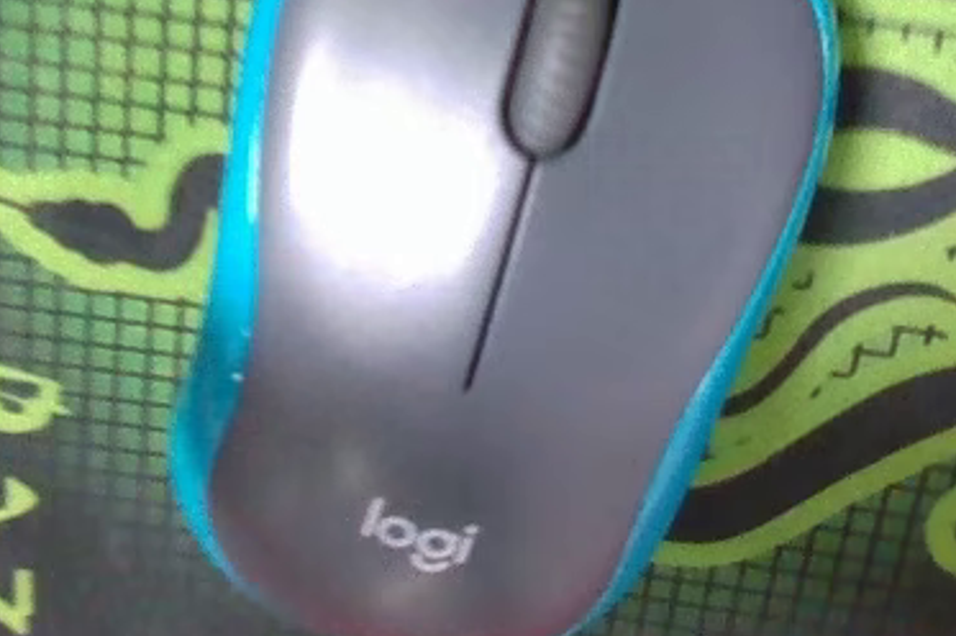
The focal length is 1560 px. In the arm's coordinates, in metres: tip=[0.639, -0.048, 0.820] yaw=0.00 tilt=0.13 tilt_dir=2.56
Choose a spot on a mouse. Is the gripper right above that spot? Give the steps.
Mouse: at (539, 88)
Where the gripper would land: (478, 307)
Error right in the image ≈ 0.005 m
Error up in the image ≈ 0.021 m
Image right, in the arm's axes = (cos(yaw), sin(yaw)) = (cos(0.00), sin(0.00)) = (1.000, 0.000)
Image up, in the arm's axes = (-sin(yaw), cos(yaw)) = (0.000, 1.000)
Move = error right × image right + error up × image up = 0.005 × (1.000, 0.000) + 0.021 × (0.000, 1.000) = (0.005, 0.021) m
Goal = tip + move = (0.639, -0.048) + (0.005, 0.021) = (0.644, -0.027) m
Length of the move = √(0.005² + 0.021²) = 0.022 m
Lined up (within 0.02 m)? 0.022 ≥ 0.02, so no
